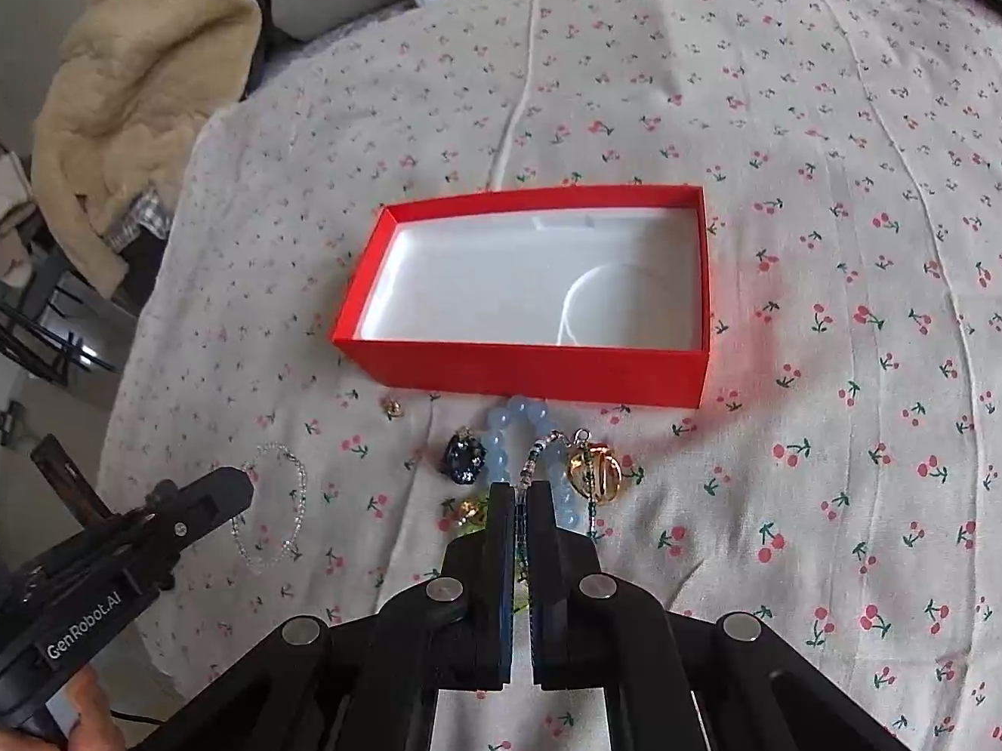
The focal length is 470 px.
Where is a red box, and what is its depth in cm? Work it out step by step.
Position in the image: (535, 290)
Endpoints: (518, 395), (529, 188)
Size in pixels = √((529 − 518)² + (395 − 188)²) = 207 px
Real size ≈ 10.8 cm
Depth = focal length × real size ÷ size in pixels = 470 × 10.8 ÷ 207 = 24.5 cm
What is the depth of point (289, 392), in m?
0.291
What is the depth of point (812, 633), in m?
0.145
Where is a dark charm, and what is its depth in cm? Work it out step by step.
Position in the image: (464, 461)
Endpoints: (453, 481), (474, 435)
Size in pixels = √((474 − 453)² + (481 − 435)²) = 51 px
Real size ≈ 2.6 cm
Depth = focal length × real size ÷ size in pixels = 470 × 2.6 ÷ 51 = 24.0 cm
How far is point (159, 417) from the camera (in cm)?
35.5
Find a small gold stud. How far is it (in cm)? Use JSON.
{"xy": [390, 406], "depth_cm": 26.0}
